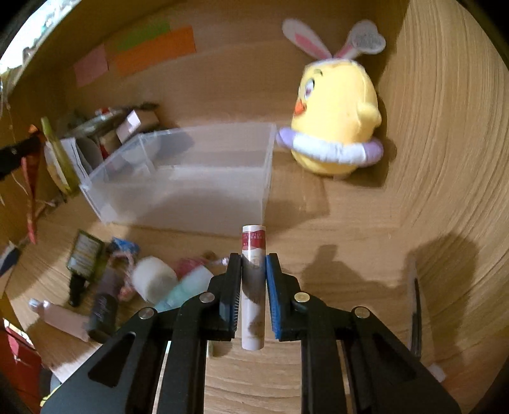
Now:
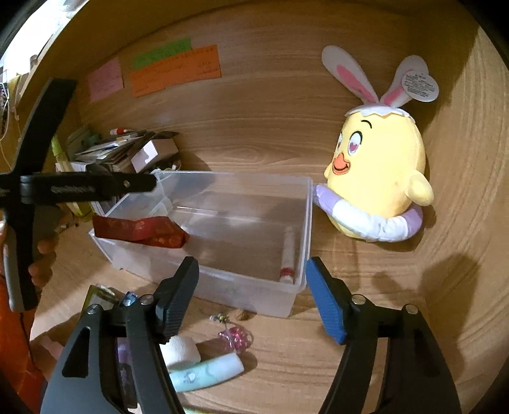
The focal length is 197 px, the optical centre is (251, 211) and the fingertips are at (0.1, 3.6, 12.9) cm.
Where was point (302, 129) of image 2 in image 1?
[268, 91]
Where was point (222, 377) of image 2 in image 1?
[196, 290]
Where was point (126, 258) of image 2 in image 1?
[112, 211]
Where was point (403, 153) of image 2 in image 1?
[352, 89]
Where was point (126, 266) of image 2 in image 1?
[112, 219]
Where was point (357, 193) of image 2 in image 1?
[314, 127]
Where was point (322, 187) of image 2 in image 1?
[285, 128]
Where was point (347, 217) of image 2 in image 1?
[306, 145]
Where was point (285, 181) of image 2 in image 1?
[251, 127]
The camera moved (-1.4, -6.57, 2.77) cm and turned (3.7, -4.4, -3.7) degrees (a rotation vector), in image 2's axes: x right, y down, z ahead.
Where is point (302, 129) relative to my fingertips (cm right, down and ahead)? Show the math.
Match in image 1: (268, 91)
Lens distortion: too large to triangulate
Estimated depth ~ 30.7 cm
Right of the camera ~ 8.8 cm
Down from the camera ~ -14.0 cm
From the fingertips = (right, down, depth) - fingertips = (8.8, -14.0, 30.7) - (0.1, 3.6, 12.9) = (8.7, -17.6, 17.8) cm
Would closing now pinch that exact spot? no
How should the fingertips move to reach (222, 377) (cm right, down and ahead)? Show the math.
Match in image 1: (196, 290)
Lens distortion: too large to triangulate
Estimated depth ~ 12.7 cm
Right of the camera ~ -2.5 cm
Down from the camera ~ 14.7 cm
From the fingertips = (right, down, depth) - fingertips = (-2.5, 14.7, 12.7) - (0.1, 3.6, 12.9) = (-2.6, 11.1, -0.2) cm
Would closing now pinch that exact spot? no
